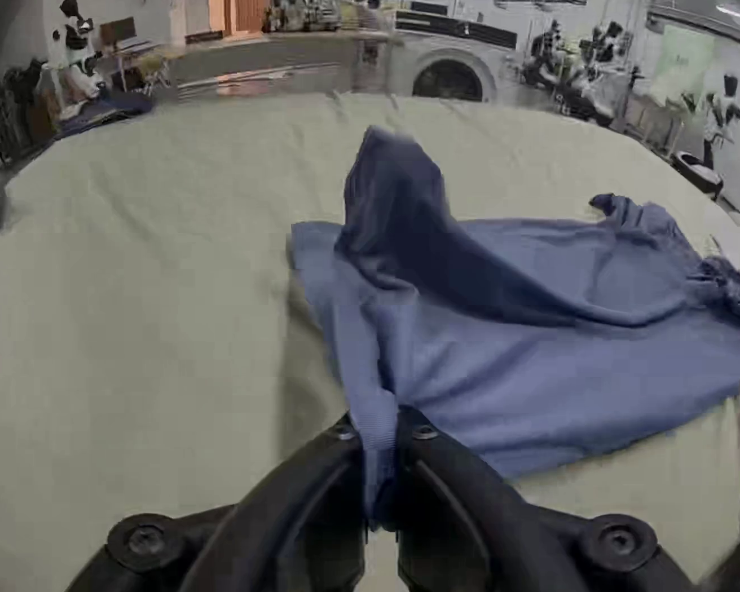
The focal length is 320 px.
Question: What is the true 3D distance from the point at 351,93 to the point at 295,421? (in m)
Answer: 0.873 m

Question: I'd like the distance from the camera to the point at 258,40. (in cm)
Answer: 69.4 cm

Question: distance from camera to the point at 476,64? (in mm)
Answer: 1144 mm

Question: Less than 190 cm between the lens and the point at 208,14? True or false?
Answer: false

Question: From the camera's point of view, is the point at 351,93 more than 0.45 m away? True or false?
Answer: true

